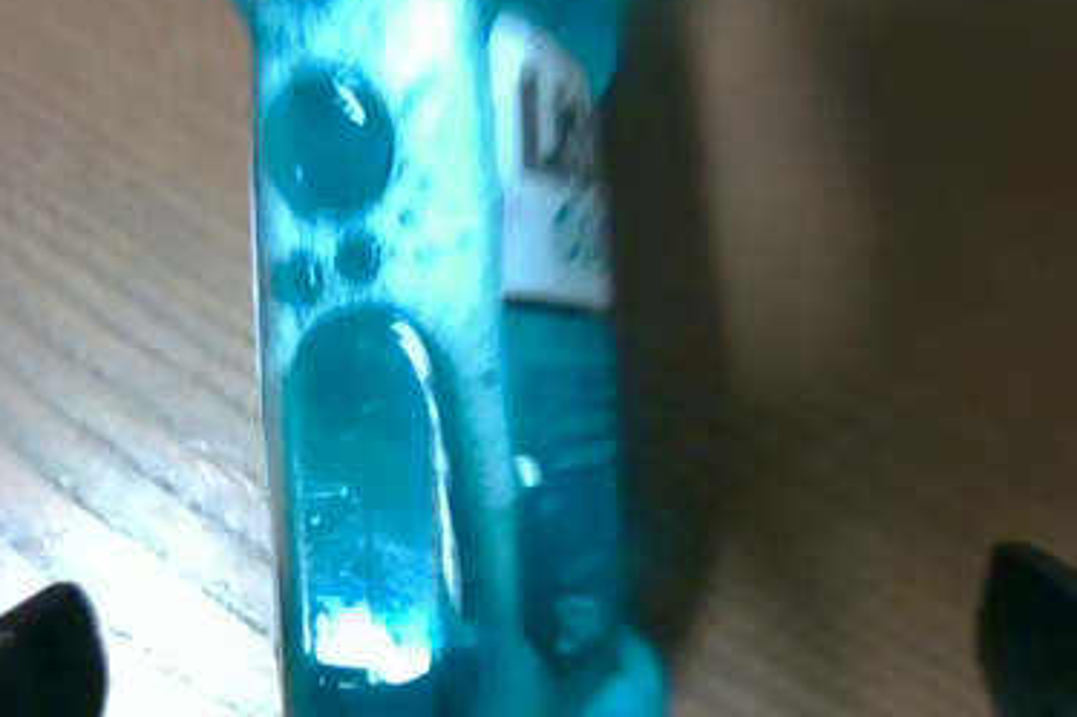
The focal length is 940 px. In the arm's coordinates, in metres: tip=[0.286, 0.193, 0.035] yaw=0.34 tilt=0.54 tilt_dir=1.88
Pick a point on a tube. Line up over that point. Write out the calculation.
Tube: at (424, 344)
Where the gripper would land: (513, 653)
Gap right in the picture ≈ -0.008 m
Gap up in the picture ≈ 0.031 m
Picture right, in the arm's axes = (cos(yaw), sin(yaw)) = (cos(0.34), sin(0.34)) = (0.943, 0.333)
Picture up, in the arm's axes = (-sin(yaw), cos(yaw)) = (-0.333, 0.943)
Move = gap right × picture right + gap up × picture up = -0.008 × (0.943, 0.333) + 0.031 × (-0.333, 0.943) = (-0.018, 0.027) m
Target = tip + move = (0.286, 0.193) + (-0.018, 0.027) = (0.268, 0.220) m
Distance to move = √((-0.018)² + 0.027²) = 0.032 m
Lined up to begin with (within 0.02 m)? 0.032 ≥ 0.02, so no
